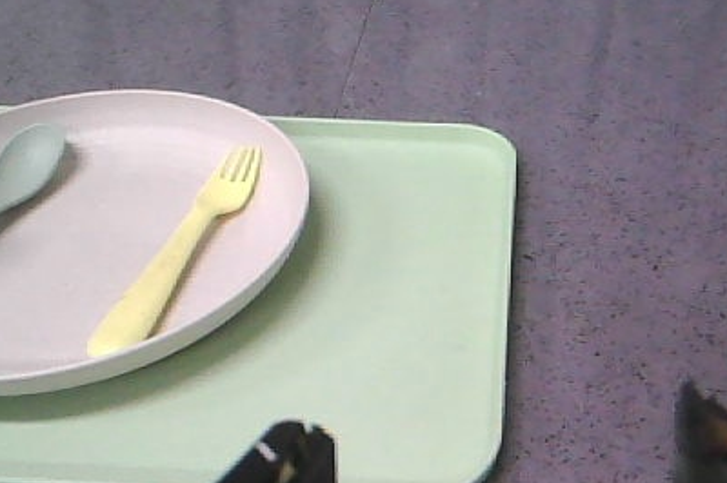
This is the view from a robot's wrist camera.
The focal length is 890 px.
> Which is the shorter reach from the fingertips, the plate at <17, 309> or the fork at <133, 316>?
fork
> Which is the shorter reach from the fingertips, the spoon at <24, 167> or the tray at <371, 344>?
tray
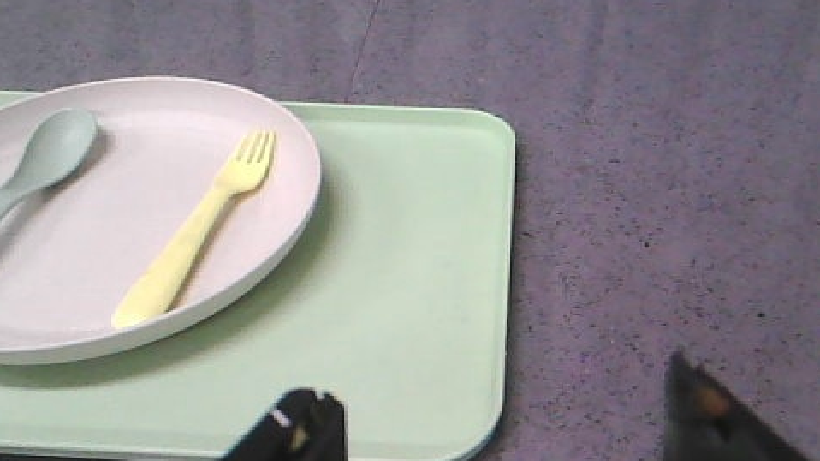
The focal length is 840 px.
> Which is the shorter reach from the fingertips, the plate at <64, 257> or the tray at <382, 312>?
tray
